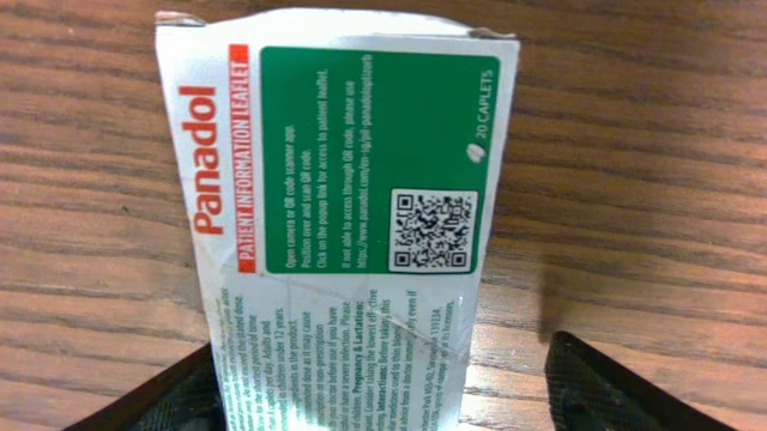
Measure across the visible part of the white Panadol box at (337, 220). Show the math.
Real size: about 4.7 cm
Edges: (189, 220), (490, 220)
Size in the image = 490 - 189 = 301 px
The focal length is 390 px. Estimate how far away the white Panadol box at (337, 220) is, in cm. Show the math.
Distance = focal length * real size / size in the image = 390 * 4.7 / 301 = 6.1 cm
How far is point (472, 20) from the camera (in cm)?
7.9
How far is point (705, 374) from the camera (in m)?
0.105
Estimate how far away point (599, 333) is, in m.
0.102
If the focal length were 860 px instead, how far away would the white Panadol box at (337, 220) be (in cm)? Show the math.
Distance = focal length * real size / size in the image = 860 * 4.7 / 301 = 13.4 cm
